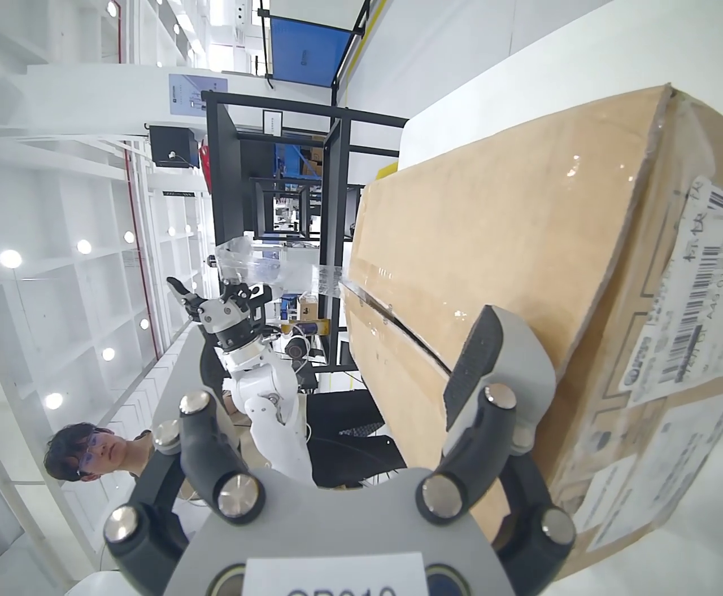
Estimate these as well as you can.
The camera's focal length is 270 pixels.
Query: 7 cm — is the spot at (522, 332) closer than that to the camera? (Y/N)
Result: N.
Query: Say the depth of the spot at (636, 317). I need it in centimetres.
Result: About 8.2 cm.
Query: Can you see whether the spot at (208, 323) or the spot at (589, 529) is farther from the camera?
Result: The spot at (208, 323).
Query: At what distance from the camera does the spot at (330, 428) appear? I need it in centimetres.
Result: About 86.4 cm.
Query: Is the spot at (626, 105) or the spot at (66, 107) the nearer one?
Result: The spot at (626, 105).
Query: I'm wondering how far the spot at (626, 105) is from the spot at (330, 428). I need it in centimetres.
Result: About 93.4 cm.
